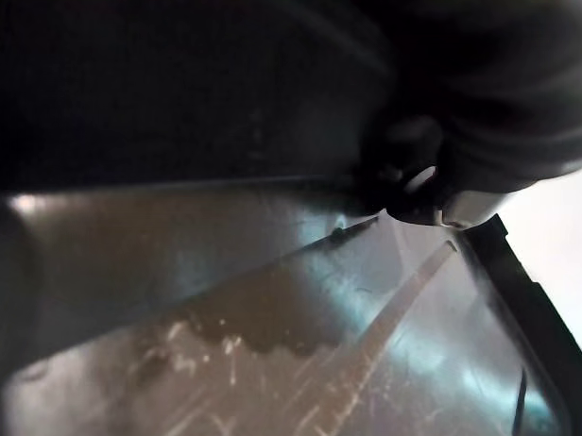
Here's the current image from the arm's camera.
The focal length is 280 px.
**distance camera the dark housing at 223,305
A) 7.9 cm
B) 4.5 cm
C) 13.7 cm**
A

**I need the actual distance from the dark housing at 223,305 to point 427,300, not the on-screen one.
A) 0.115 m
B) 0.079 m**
A

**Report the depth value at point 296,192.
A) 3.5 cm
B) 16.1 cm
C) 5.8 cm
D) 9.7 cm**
D

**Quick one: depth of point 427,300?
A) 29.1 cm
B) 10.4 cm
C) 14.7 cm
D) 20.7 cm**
C

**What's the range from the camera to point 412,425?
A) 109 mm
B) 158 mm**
A

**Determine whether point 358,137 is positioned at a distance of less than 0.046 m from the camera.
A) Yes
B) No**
B

